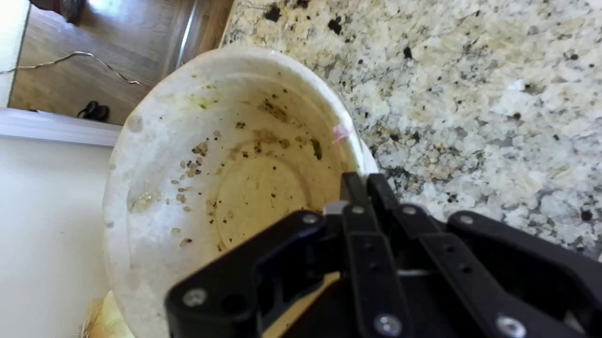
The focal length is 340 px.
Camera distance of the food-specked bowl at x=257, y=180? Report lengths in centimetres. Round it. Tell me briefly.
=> The range from the camera to the food-specked bowl at x=257, y=180 is 25 centimetres.
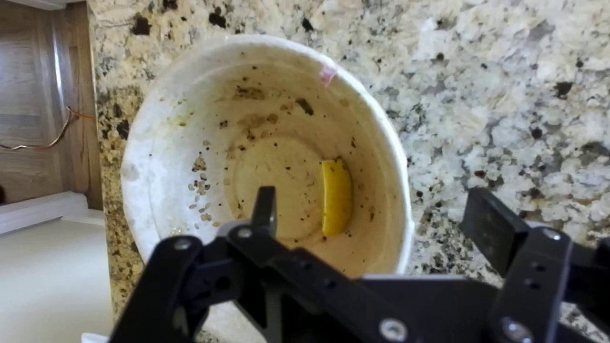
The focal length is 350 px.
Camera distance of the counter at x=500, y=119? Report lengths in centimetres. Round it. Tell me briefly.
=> The range from the camera to the counter at x=500, y=119 is 22 centimetres.
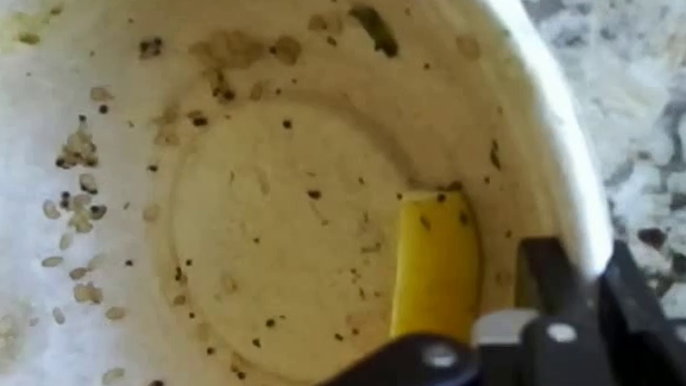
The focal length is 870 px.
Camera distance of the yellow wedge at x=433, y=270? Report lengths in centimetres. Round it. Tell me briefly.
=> The range from the camera to the yellow wedge at x=433, y=270 is 21 centimetres.
